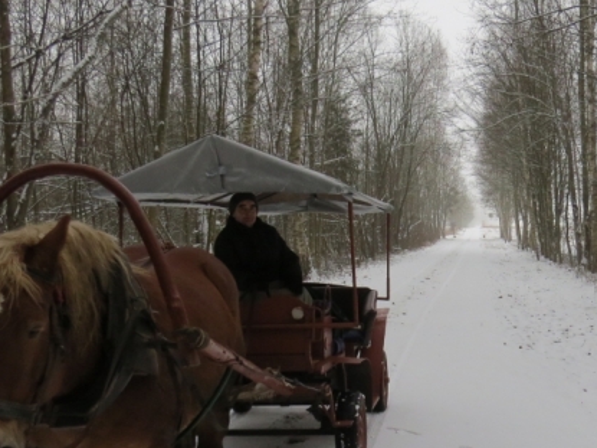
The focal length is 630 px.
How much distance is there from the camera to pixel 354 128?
29710mm

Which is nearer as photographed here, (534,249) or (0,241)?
(0,241)

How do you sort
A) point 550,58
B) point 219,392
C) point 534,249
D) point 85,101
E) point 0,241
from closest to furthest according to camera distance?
point 0,241, point 219,392, point 85,101, point 550,58, point 534,249

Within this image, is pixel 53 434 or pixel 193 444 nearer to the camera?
pixel 53 434

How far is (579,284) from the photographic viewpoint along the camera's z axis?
55.7ft

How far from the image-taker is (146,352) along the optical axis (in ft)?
8.21

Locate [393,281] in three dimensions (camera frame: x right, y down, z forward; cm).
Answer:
(314, 189, 2034)

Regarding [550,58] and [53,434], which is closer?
[53,434]

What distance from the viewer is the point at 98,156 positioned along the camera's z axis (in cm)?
1420

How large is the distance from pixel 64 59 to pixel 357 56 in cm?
1558

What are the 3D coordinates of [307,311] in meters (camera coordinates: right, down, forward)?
(0.07, 0.59, 4.25)

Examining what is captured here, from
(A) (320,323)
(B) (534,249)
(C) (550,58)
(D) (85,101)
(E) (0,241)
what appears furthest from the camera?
(B) (534,249)

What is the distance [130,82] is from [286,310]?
31.6 ft

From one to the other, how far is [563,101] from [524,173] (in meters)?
12.3

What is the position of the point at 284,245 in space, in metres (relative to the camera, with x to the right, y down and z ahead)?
(-0.09, 0.17, 4.75)

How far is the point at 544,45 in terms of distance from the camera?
17.4 meters

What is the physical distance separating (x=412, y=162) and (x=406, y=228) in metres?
6.34

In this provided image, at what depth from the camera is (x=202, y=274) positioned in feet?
12.2

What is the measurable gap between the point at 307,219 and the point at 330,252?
759cm

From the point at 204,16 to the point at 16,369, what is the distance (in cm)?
1226

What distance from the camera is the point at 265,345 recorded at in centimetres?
429

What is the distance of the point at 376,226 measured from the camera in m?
31.7

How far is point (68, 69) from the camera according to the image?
462 inches
